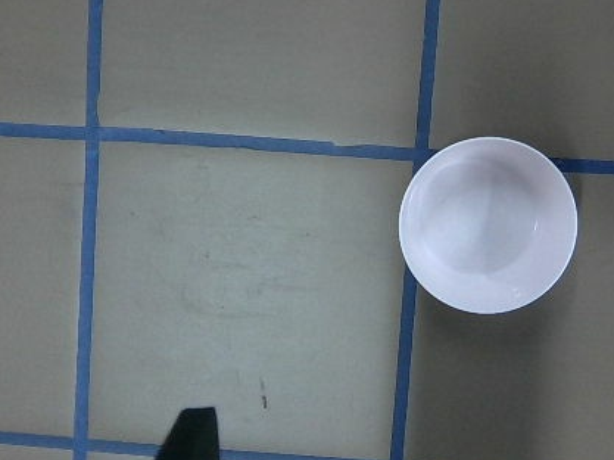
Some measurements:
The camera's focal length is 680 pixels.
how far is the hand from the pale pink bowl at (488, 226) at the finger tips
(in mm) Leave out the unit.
347
